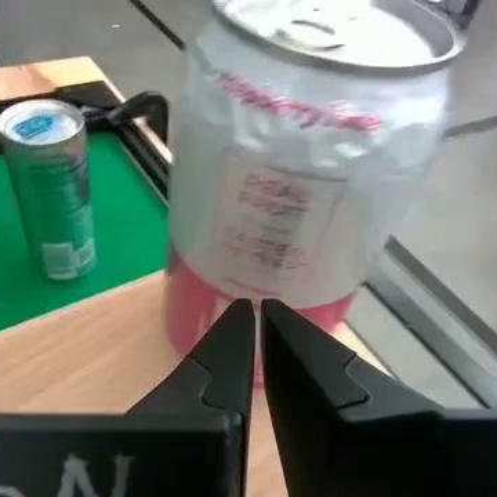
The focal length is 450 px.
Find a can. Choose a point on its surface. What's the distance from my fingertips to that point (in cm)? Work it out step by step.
Where the fingertips would meet: at (261, 320), depth: about 10.9 cm
Can: at (301, 181), depth: about 9.0 cm
Forward = object depth - fingertip depth = 9.0 - 10.9 = -1.9 cm
Right of the fingertips: about 0.6 cm
Down from the fingertips: about -3.1 cm
Distance = sqrt(forward^2 + right^2 + down^2) = sqrt((-1.9)^2 + 0.6^2 + (-3.1)^2) = 3.7 cm
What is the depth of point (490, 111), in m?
2.549
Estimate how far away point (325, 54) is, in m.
0.083
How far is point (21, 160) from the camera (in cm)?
27.8
